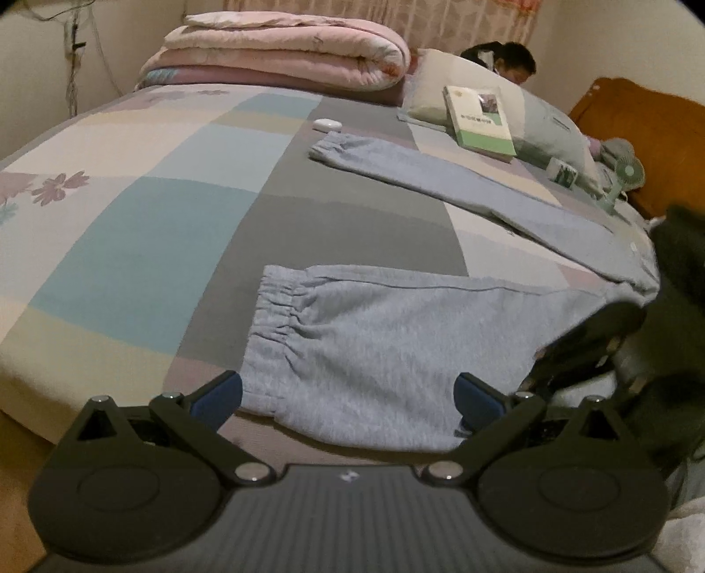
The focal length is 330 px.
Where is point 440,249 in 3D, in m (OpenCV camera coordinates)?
(0.100, -0.051, 0.345)

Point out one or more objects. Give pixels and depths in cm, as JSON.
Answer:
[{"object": "green paperback book", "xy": [480, 118], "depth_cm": 74.7}, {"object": "pastel patchwork bed", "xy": [146, 220], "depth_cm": 29.0}]

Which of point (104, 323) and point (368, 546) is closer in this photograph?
point (368, 546)

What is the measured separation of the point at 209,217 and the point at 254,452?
24.1 cm

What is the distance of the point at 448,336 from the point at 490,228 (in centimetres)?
23.4

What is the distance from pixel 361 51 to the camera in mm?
770

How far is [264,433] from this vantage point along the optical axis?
0.177 m

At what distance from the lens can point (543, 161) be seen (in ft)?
2.620

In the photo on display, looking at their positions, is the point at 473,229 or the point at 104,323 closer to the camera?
the point at 104,323

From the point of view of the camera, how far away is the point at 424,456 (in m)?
0.182

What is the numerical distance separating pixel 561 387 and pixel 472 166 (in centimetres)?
58.1

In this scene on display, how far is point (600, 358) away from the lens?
0.468 feet

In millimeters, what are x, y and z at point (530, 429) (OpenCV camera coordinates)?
(48, 35, 72)

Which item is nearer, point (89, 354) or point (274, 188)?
point (89, 354)

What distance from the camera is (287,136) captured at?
52.0cm

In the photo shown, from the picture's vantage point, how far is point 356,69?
821 mm

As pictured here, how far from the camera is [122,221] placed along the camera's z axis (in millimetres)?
281

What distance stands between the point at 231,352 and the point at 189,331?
3.6 centimetres
